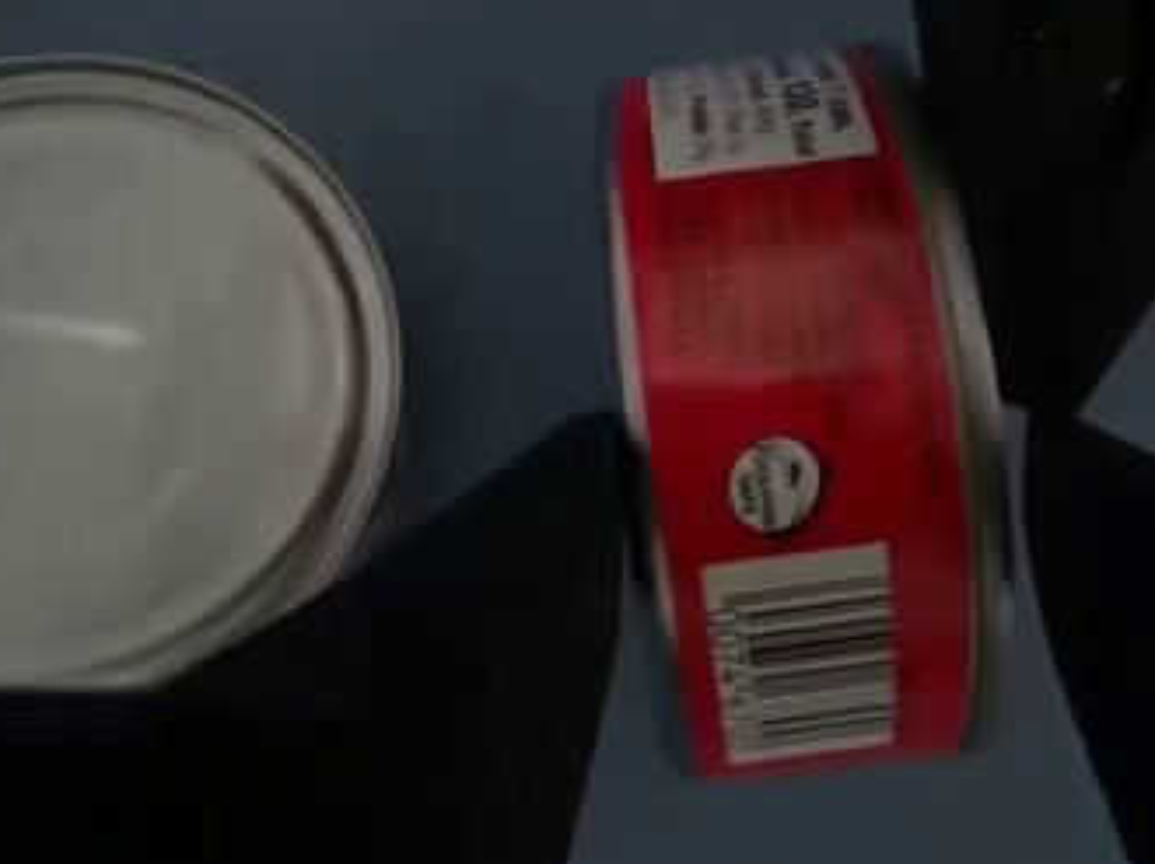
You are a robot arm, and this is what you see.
Query: Tell me the width of the barcode label at (803, 655) in the real world.
Result: 16 millimeters
Query: the depth at the barcode label at (803, 655)?
A) 52 millimeters B) 101 millimeters C) 27 millimeters D) 14 millimeters
Result: B) 101 millimeters
